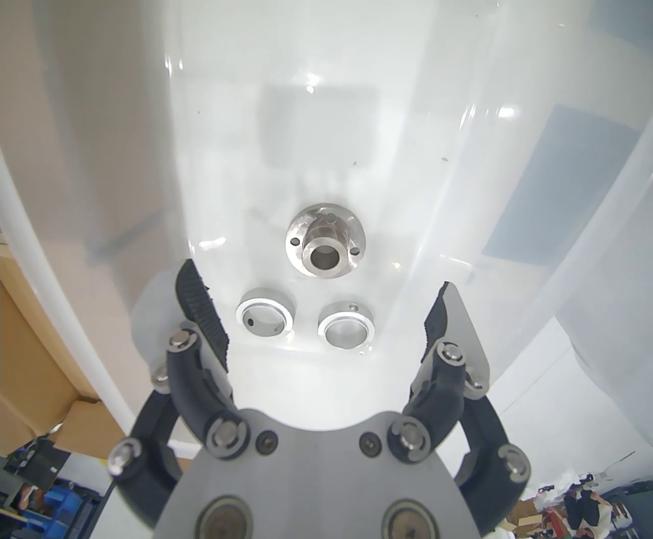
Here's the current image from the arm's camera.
Given point (137,231) and point (523,508), return the one closer to the camera. Return JSON.
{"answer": "point (137,231)"}
Depth-wise, which is further back, point (150,501) or point (406,61)? Return JSON.
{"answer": "point (406,61)"}
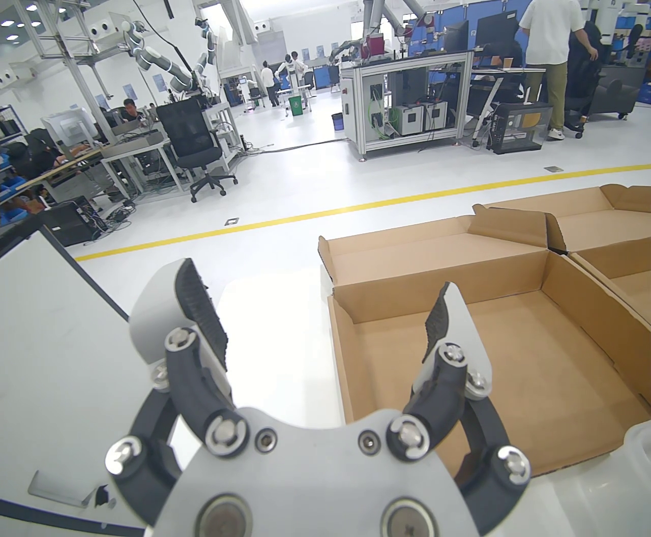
Given point (193,47) and point (440,189), return the one closer to the camera. Return JSON.
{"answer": "point (440,189)"}
Depth-wise, which is further back, point (302,64) or point (146,140)? Return JSON.
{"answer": "point (302,64)"}
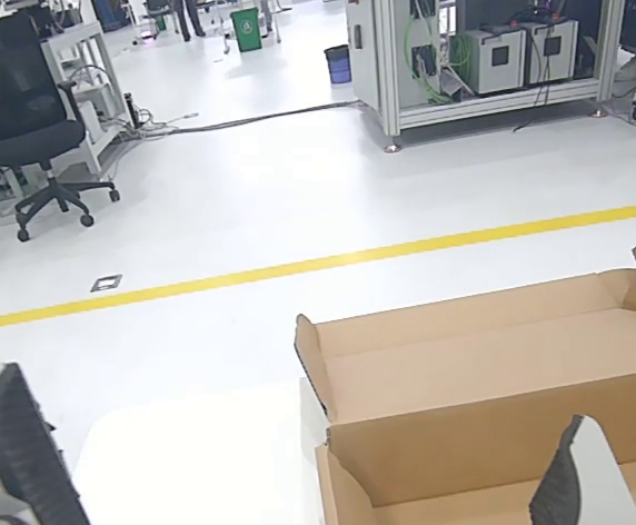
Given point (9,160) and point (234,118), return the one closer to the camera. Return JSON.
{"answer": "point (9,160)"}
Depth-wise, which is further back, point (340,177) or point (586,518)? Return JSON.
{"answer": "point (340,177)"}
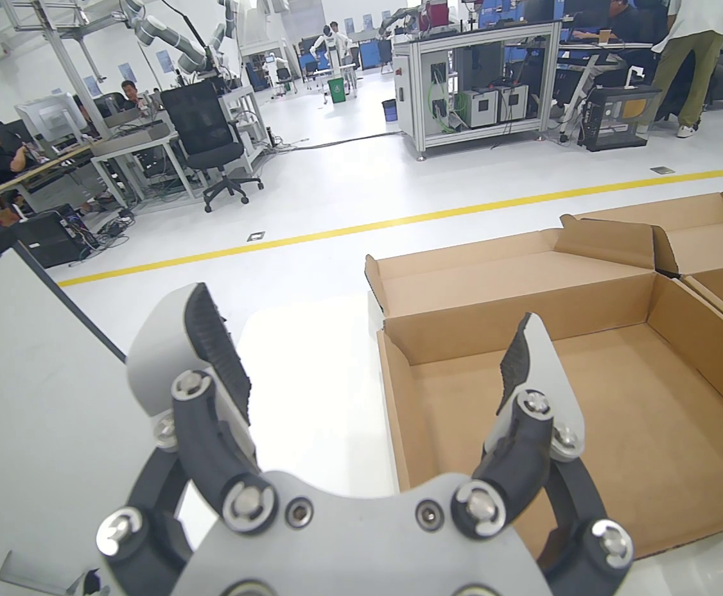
Given point (697,211) and point (298,12), return the one closer to the camera. Return JSON.
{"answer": "point (697,211)"}
Depth-wise, which is further back, point (395,208) or point (214,96)? Return JSON.
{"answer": "point (214,96)"}
